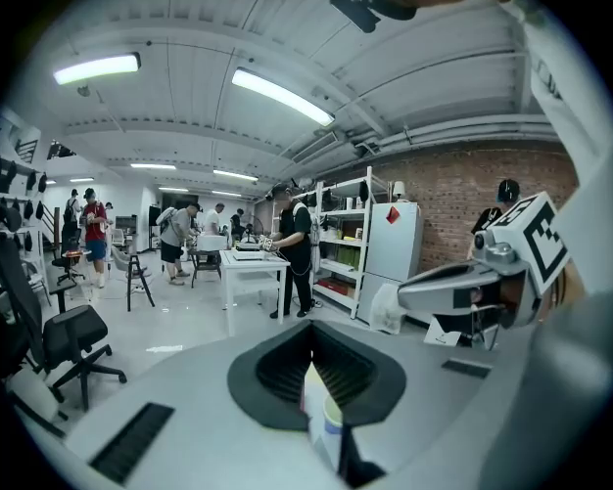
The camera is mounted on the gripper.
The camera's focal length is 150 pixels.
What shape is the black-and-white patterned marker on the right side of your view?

Roughly square

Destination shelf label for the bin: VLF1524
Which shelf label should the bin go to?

VLF1524

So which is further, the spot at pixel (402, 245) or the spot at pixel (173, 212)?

the spot at pixel (173, 212)

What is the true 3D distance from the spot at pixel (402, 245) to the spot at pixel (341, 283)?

approx. 4.3 ft

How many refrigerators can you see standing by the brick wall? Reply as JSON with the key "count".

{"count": 1}

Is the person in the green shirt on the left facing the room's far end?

That person's shirt is red, not green.

